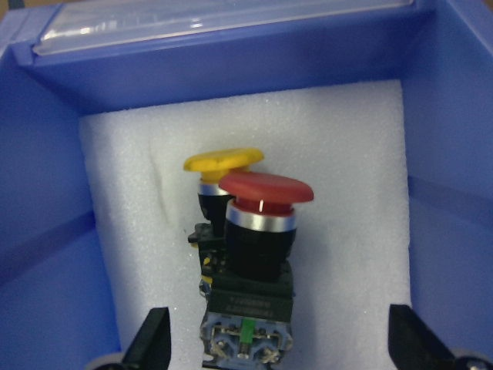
What is the foam liner's position relative to the fingertips, in the tool frame?
Answer:
right by 1.3 inches, up by 3.1 inches, forward by 1.5 inches
Is the pointing axis of your fingers within 2 inches of the yellow button at <214, 165>?
Answer:
no
How much does the wrist need to advance for the fingertips to be even with the yellow button at <214, 165>?
Answer:
0.2 inches
